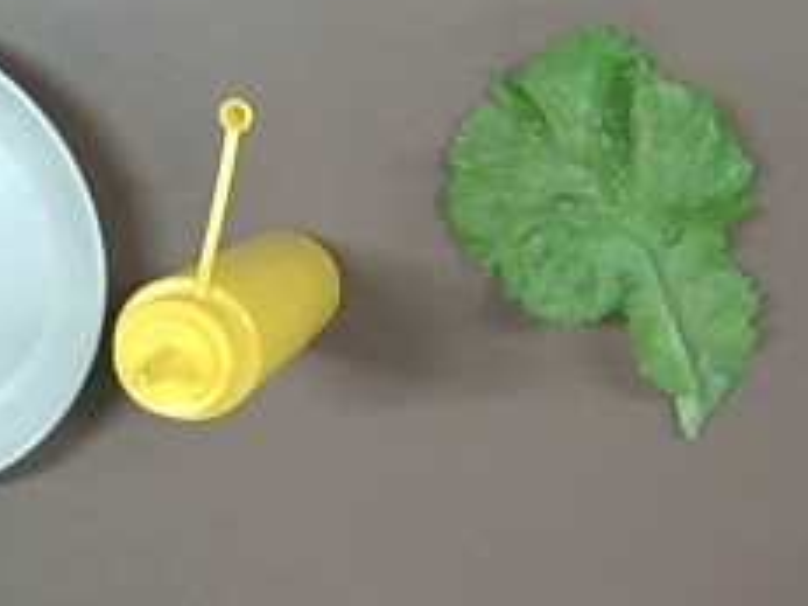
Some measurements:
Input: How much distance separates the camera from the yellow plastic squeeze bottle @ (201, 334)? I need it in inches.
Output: Somewhere near 16.7 inches.
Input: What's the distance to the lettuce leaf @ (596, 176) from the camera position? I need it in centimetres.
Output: It's roughly 55.0 centimetres from the lens.
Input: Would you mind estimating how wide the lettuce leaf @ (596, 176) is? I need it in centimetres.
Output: Around 14.3 centimetres across.
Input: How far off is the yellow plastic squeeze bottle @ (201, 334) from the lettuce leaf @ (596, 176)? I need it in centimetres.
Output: Just about 18.9 centimetres.
